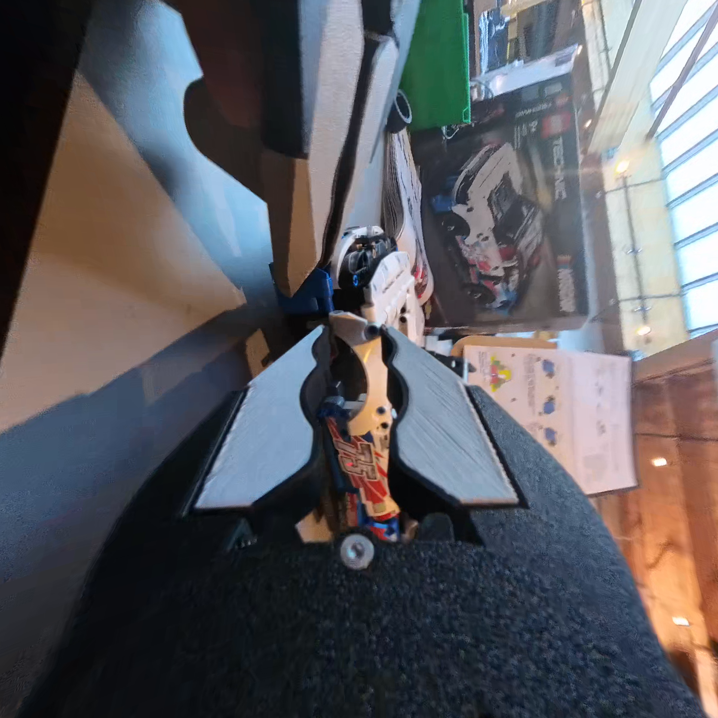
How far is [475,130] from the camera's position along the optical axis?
58.6cm

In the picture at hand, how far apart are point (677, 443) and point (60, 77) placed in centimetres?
666.5

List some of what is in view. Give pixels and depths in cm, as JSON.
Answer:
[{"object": "white fender", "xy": [363, 357], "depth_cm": 15.3}]

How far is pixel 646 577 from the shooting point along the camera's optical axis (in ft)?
16.103

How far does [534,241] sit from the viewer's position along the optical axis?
0.501 m

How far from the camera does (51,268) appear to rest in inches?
3.52

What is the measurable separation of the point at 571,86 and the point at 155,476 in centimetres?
79.5

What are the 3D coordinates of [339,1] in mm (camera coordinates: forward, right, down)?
(75, -5, -89)

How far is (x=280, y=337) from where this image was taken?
188 mm

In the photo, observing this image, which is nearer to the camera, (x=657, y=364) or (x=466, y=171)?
(x=466, y=171)

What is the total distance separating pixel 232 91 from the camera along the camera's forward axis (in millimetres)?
90

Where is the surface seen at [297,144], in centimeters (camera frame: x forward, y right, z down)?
(8.7, -1.8, -6.2)

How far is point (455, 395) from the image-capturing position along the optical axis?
93 millimetres

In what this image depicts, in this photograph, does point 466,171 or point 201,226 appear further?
point 466,171

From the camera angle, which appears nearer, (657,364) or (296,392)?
(296,392)

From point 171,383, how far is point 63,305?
0.139 ft

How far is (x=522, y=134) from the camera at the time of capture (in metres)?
0.551

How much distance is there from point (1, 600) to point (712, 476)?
624.8 cm
